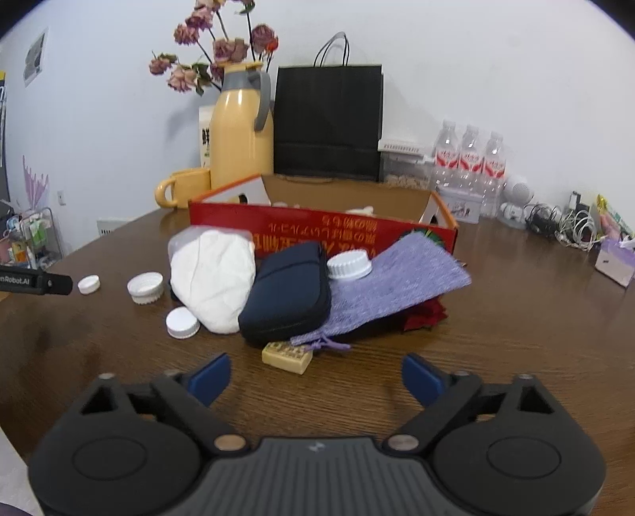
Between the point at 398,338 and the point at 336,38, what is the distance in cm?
75.1

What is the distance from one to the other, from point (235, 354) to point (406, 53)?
0.765 m

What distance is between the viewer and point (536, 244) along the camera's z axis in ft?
1.654

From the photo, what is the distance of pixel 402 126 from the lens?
0.642 metres

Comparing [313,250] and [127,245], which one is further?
[127,245]

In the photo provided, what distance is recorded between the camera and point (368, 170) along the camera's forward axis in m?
0.611

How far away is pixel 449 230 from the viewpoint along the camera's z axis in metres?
0.283

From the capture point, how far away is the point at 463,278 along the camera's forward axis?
7.76 inches

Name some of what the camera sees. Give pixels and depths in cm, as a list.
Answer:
- flat white cap (183, 322): 22.4 cm
- purple knit bag (397, 284): 21.7 cm
- ribbed white cap (349, 265): 25.5 cm
- open red cardboard box (318, 228): 31.8 cm
- white cloth (212, 280): 24.8 cm
- small tan block (287, 356): 19.7 cm

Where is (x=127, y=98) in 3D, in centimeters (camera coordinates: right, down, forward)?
(-71.7, -70.6, 76.6)

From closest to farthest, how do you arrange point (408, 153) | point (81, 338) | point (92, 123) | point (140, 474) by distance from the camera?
point (140, 474) < point (81, 338) < point (408, 153) < point (92, 123)

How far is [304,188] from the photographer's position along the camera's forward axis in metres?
0.525

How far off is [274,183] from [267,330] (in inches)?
15.90

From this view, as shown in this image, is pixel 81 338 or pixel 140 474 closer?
pixel 140 474

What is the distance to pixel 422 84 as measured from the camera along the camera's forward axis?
0.573 m

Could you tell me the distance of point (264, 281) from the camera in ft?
0.822

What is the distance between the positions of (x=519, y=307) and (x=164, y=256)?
1.497 ft

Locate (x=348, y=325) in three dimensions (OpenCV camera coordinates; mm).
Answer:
(21, 28, 205)
